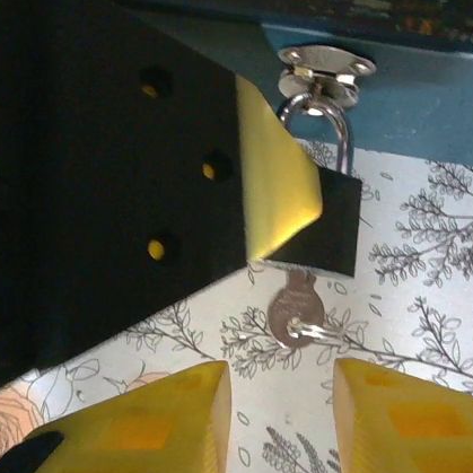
alignment offset from the gripper's centerline to the blue painted tin at [443, 102] ... 4.5 centimeters right / 4.8 centimeters up.
end effector approach distance the blue painted tin at [443, 102] ... 5.3 centimeters.
lateral correction for the small padlock at [344, 147] ... Right.
forward reach from fingertips to the key at [296, 314] ... 5.6 centimeters.
gripper-frame up/down to the small padlock at [344, 147] ... 3.5 centimeters up.
